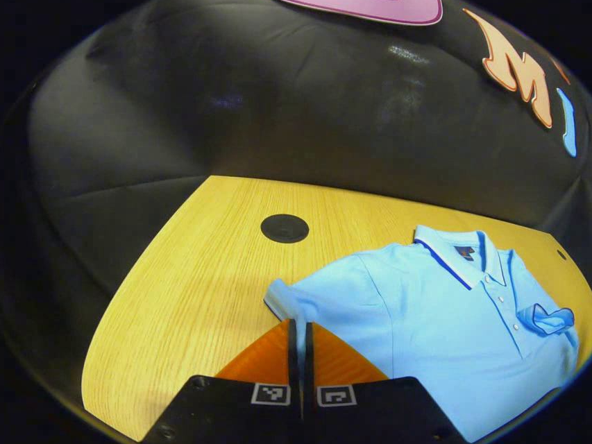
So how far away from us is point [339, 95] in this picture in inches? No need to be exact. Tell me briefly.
From where the picture was taken, point [339, 95] is about 10 in away.
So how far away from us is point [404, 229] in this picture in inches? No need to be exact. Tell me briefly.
From where the picture was taken, point [404, 229] is about 11 in away.
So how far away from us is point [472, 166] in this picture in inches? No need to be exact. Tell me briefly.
From where the picture was taken, point [472, 166] is about 12 in away.
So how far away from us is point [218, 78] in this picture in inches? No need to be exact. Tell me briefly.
From where the picture was taken, point [218, 78] is about 9 in away.
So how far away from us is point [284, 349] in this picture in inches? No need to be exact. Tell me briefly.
From where the picture was taken, point [284, 349] is about 4 in away.
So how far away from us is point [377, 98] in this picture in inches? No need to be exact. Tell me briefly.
From where the picture was taken, point [377, 98] is about 10 in away.
